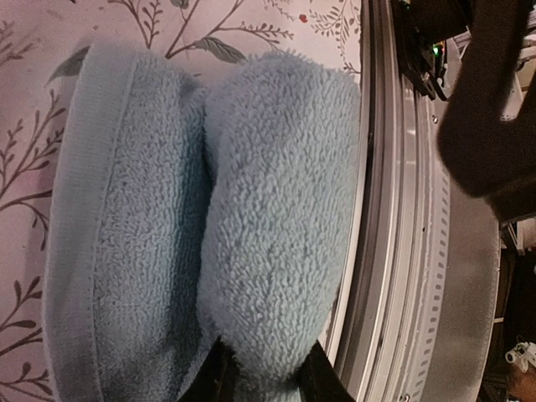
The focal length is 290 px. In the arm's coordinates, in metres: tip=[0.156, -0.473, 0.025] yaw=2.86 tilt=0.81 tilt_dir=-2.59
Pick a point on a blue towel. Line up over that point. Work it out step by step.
Blue towel: pixel (281, 121)
Spot straight below the gripper: (266, 341)
Gap right in the picture ≈ -0.013 m, ignoring height (the point only appears right of the landing spot because of the viewpoint)
Gap up in the picture ≈ 0.068 m
Picture right, in the arm's axes = (cos(yaw), sin(yaw)) = (cos(2.86), sin(2.86)) = (-0.961, 0.278)
Picture up, in the arm's axes = (-sin(yaw), cos(yaw)) = (-0.278, -0.961)
Move = gap right * picture right + gap up * picture up = -0.013 * (-0.961, 0.278) + 0.068 * (-0.278, -0.961) = (-0.006, -0.069) m
New position = tip + move = (0.156, -0.473) + (-0.006, -0.069) = (0.150, -0.542) m
Distance to move = sqrt((-0.006)^2 + (-0.069)^2) = 0.069 m
Already lined up (within 0.02 m)? 0.069 >= 0.02, so no
